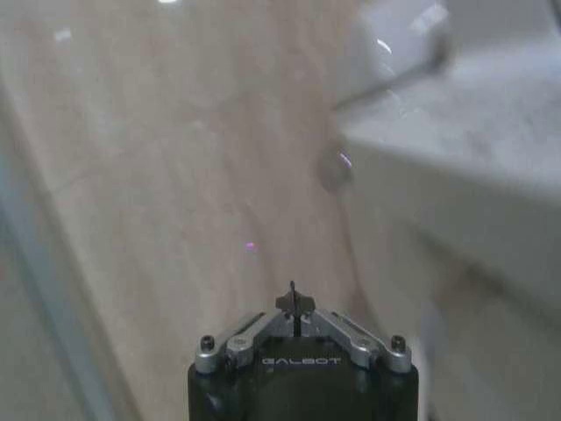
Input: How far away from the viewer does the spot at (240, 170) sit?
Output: Around 373 millimeters.
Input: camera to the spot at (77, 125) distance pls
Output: I'd say 340 millimeters.
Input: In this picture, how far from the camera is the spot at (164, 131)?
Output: The depth is 357 millimeters.
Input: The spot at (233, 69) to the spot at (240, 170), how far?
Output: It's about 100 millimeters.
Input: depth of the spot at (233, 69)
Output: Estimated at 374 millimeters.
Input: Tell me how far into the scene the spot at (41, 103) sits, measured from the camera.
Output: Roughly 333 millimeters.
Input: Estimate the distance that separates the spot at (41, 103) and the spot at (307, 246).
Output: It's about 345 millimeters.
